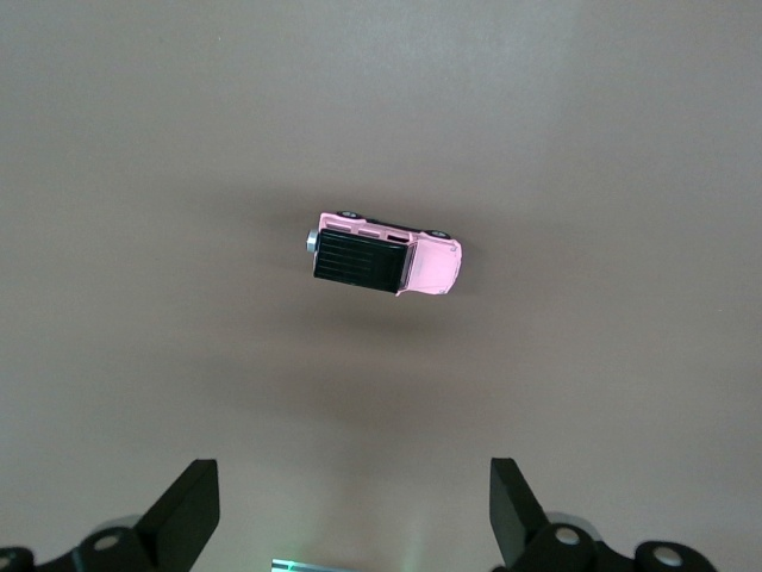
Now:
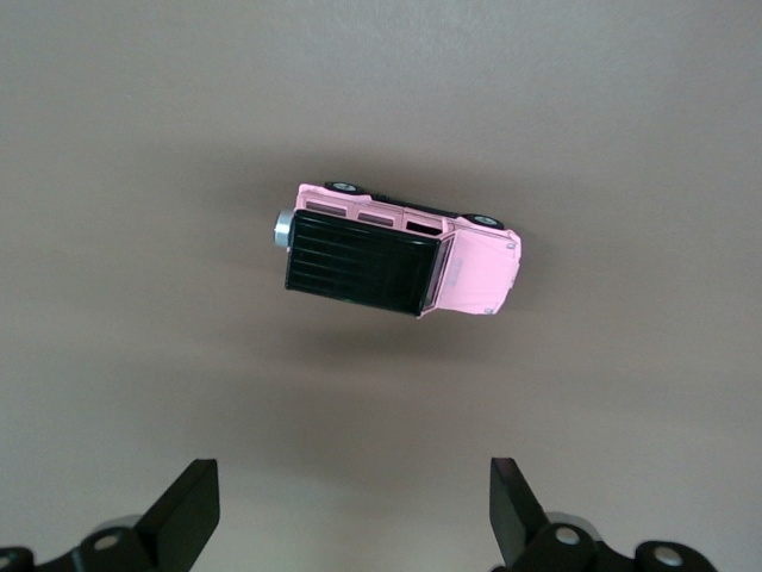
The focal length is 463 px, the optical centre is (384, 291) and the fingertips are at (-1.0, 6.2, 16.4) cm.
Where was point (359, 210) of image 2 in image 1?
[359, 228]
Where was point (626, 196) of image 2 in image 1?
[529, 218]
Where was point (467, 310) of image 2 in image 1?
[428, 291]
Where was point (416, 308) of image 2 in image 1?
[394, 288]
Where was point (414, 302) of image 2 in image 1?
[393, 284]
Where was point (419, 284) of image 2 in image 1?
[395, 273]
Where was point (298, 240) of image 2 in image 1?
[322, 246]
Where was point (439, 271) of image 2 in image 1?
[408, 265]
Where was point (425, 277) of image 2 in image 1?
[399, 268]
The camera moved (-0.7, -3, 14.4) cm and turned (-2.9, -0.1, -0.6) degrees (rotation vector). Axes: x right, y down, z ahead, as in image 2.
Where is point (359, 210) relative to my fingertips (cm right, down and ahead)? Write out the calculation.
Match in image 1: (359, 228)
Lens distortion: small
Without the rotation = (359, 228) rotated by (2.9, 0.1, 0.6) degrees = (360, 204)
Shift in y = 204 - 210 = -6 px, too small to triangulate
Depth ≈ 23.3 cm
Right of the camera = (x - centre x) · depth / focal length = (359 - 384) · 23.3 / 463 = -1.3 cm
Down from the camera = (y - centre y) · depth / focal length = (210 - 291) · 23.3 / 463 = -4.1 cm
Offset = (right, down, depth) - fingertips = (-1.3, -4.1, 23.3) - (-1.0, 6.2, 16.4) = (-0.3, -10.3, 6.9) cm
Is that point where the fingertips would close? no
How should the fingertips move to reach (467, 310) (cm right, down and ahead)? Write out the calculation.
Match in image 1: (428, 291)
Lens distortion: small
Without the rotation = (428, 291) rotated by (2.9, 0.1, 0.6) degrees = (429, 268)
Shift in y = 268 - 310 = -42 px
Pixels from centre = 268 - 291 = -23 px
Depth = (focal length · move down - pixels from centre · move ahead) / shift = (463 · (-3) - (-23) · 14.4) / (-42) = (-1389 - (-331.2)) / (-42) = -1057.8 / (-42) = 25.2 cm
Right of the camera = (x - centre x) · depth / focal length = (467 - 384) · 25.2 / 463 = 4.5 cm
Down from the camera = (y - centre y) · depth / focal length = (310 - 291) · 25.2 / 463 = 1.0 cm
Offset = (right, down, depth) - fingertips = (4.5, 1.0, 25.2) - (-1.0, 6.2, 16.4) = (5.5, -5.2, 8.8) cm
Is that point where the fingertips would close? no
